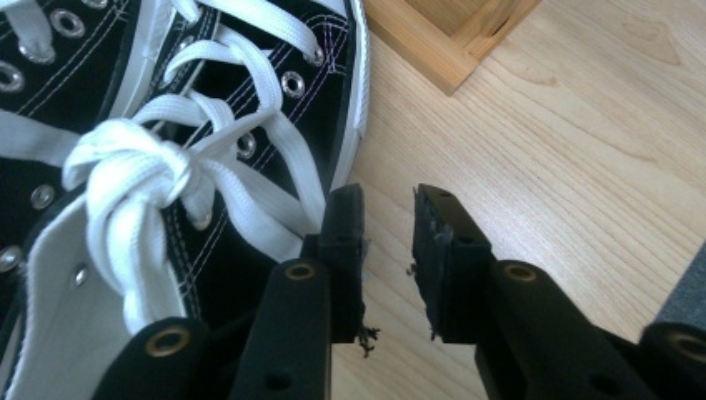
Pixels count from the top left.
> What's the camera's distance to the surface at (631,219), in inches? Round it.
approx. 7 in
> Distance from camera to the surface at (563,132): does it exceed 4 in? (yes/no)
yes
> I want to know how far the surface at (25,172) is from the camera. (in inches) Round it.
approx. 5 in
> For this image, determine the depth of the surface at (443,264). (in inches) Round it.
approx. 3 in
